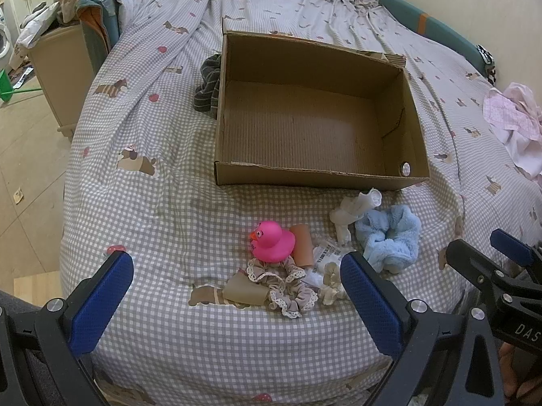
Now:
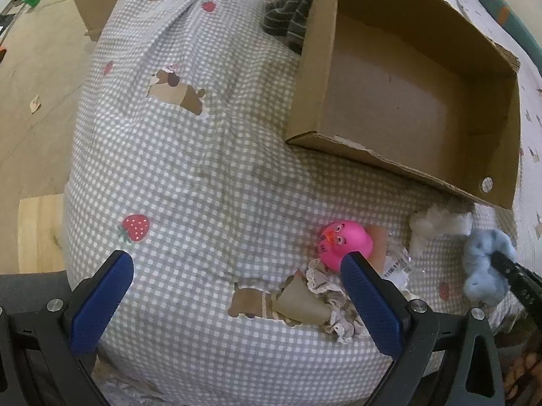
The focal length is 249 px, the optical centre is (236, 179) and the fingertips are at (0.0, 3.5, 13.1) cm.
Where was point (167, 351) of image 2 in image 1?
[146, 341]
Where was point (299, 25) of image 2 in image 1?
[217, 100]
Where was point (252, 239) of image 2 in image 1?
[198, 248]
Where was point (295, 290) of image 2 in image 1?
[239, 281]
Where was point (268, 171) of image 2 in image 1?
[202, 202]
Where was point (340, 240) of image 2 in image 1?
[259, 233]
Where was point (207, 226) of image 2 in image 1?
[167, 248]
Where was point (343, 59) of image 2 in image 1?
[253, 115]
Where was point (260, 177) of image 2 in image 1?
[197, 206]
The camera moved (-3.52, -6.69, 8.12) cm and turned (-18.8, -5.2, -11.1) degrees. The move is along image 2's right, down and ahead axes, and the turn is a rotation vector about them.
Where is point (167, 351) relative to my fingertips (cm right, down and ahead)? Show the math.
In image 1: (146, 341)
Lens distortion: noticeable, but triangulation still works here
Corrected for the turn = (146, 341) rotated by (18.8, 5.2, 11.1) degrees = (163, 225)
Disparity in y = 225 - 351 = -126 px
Pixels from centre = 225 - 179 = 46 px
Depth = (focal length · move down - pixels from centre · move ahead) / disparity = (249 · (-6.69) - 46 · 8.12) / (-126) = (-1665.81 - 373.52) / (-126) = -2039.33 / (-126) = 16.2 cm
Right of the camera ≈ -5.7 cm
Down from the camera ≈ 14.1 cm
From the fingertips = (right, down, depth) - fingertips = (-5.7, 14.1, 16.2) - (0.0, 3.5, 13.1) = (-5.7, 10.6, 3.1) cm
Is that point where the fingertips would close? no
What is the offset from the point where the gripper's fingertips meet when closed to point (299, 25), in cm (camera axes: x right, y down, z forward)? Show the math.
In image 1: (217, 100)
Lens distortion: too large to triangulate
Depth by eye ≈ 24.8 cm
Right of the camera ≈ 7.4 cm
Down from the camera ≈ -18.3 cm
From the fingertips = (right, down, depth) - fingertips = (7.4, -18.3, 24.8) - (0.0, 3.5, 13.1) = (7.4, -21.8, 11.7) cm
Is that point where the fingertips would close? no
